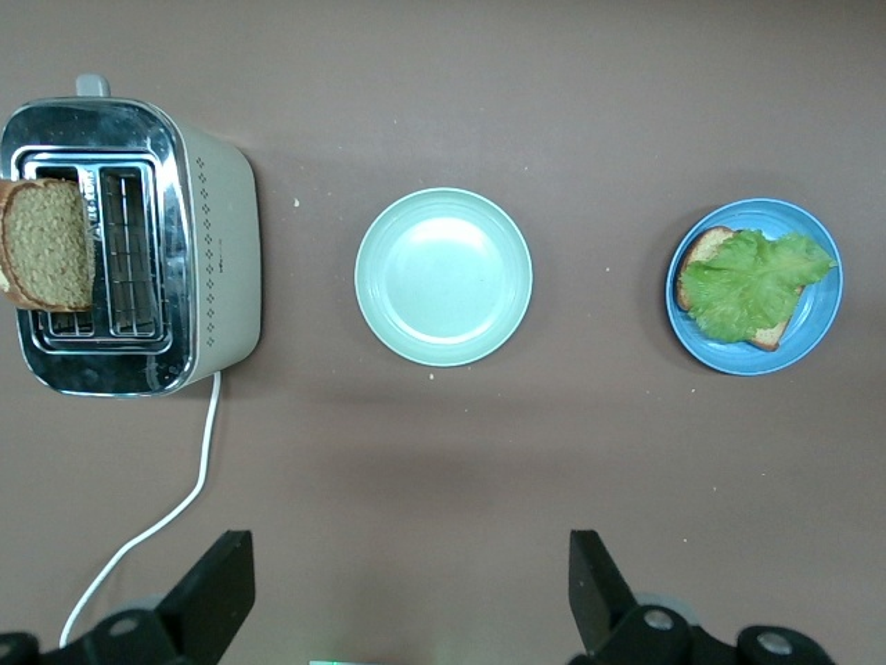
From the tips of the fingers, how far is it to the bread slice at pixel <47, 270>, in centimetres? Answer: 42.6 centimetres away.
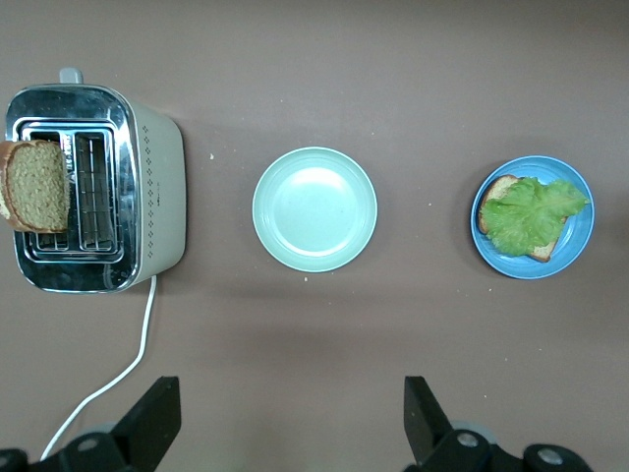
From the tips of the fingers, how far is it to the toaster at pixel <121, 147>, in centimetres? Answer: 39.4 centimetres away.
